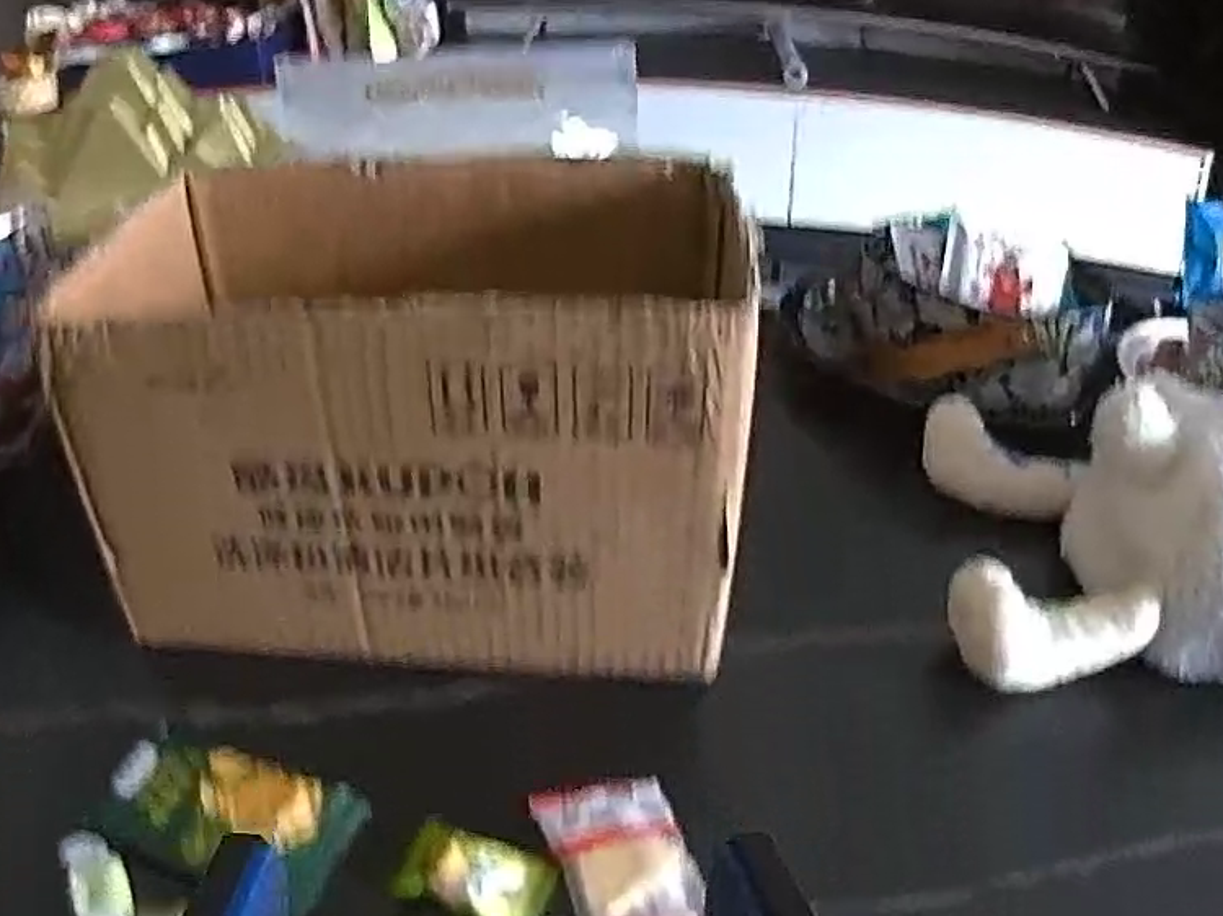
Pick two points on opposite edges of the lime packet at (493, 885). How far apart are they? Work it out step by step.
True span ≈ 5.2 cm
Endpoints: (402, 855), (561, 908)
Span in the image = √((561 - 402)² + (908 - 855)²) = 168 px
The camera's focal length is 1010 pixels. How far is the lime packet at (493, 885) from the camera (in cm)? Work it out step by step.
Depth = focal length · true span / span in the image = 1010 · 5.2 / 168 = 31.3 cm
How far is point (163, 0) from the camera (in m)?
1.549
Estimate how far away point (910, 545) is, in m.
0.424
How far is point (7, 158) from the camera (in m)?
0.532
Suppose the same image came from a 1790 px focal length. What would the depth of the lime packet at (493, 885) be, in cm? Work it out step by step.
Depth = focal length · true span / span in the image = 1790 · 5.2 / 168 = 55.4 cm
